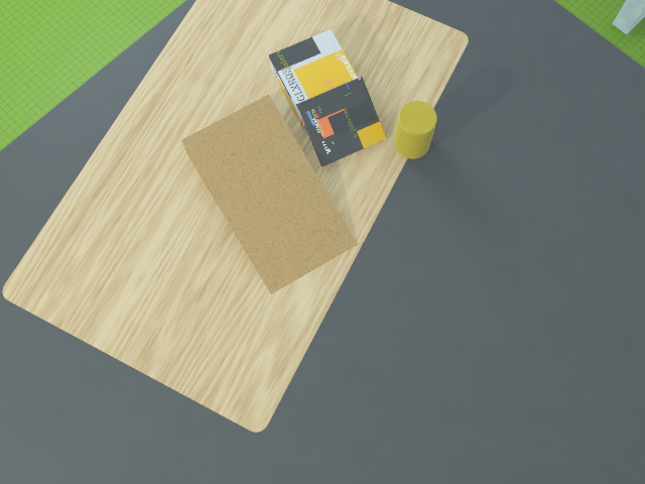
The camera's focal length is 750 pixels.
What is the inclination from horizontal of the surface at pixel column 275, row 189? 12°
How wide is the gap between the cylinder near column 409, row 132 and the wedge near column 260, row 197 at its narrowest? 10.8 cm
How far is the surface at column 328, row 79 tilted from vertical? 90°
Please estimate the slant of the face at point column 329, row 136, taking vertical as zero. 61°
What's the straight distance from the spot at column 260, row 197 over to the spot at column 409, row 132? 19.4 cm
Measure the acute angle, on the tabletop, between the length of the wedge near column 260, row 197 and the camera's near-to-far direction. 30°
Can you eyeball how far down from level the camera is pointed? 71°
